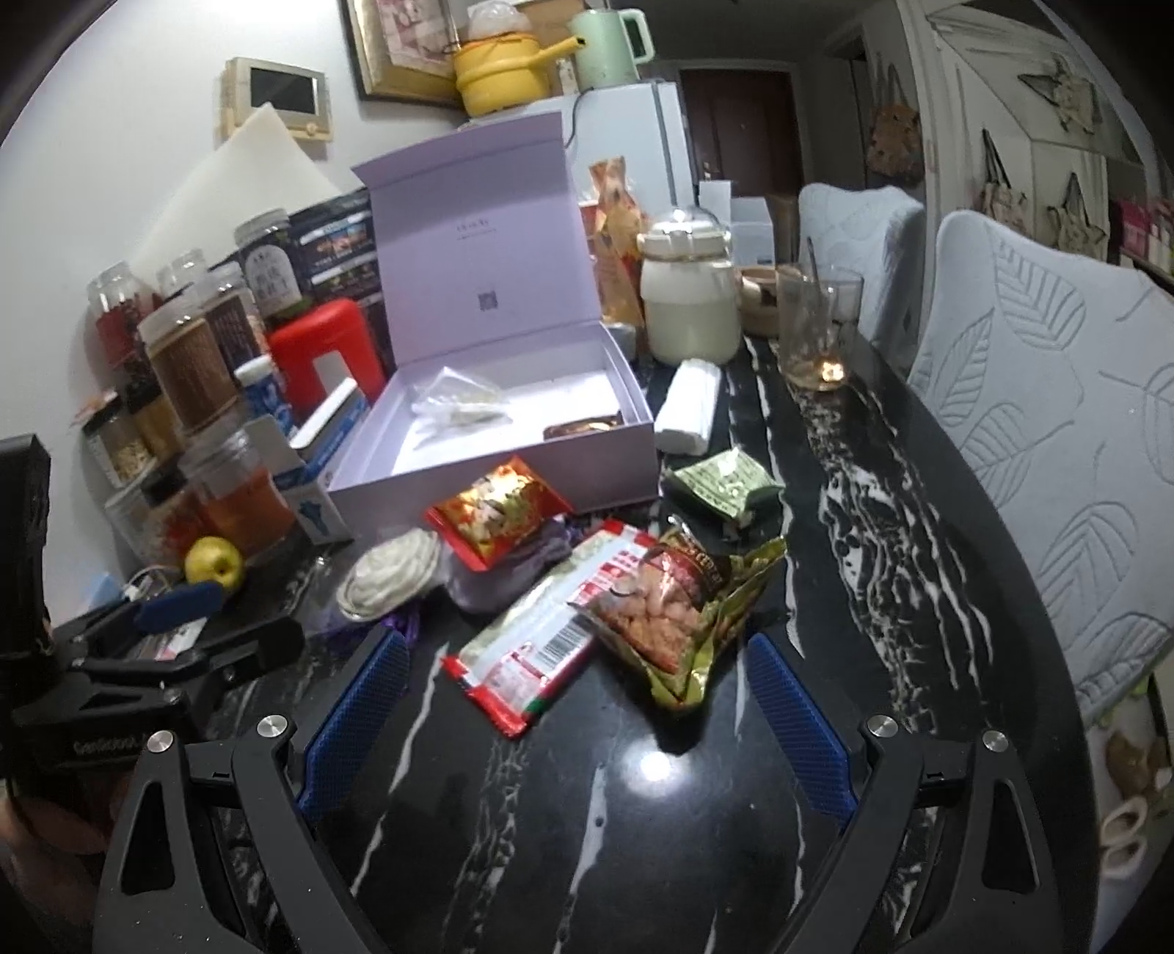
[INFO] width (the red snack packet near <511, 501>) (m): 0.039
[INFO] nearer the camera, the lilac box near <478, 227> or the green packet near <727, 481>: green packet
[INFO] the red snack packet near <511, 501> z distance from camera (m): 0.231
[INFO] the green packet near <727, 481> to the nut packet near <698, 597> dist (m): 0.110
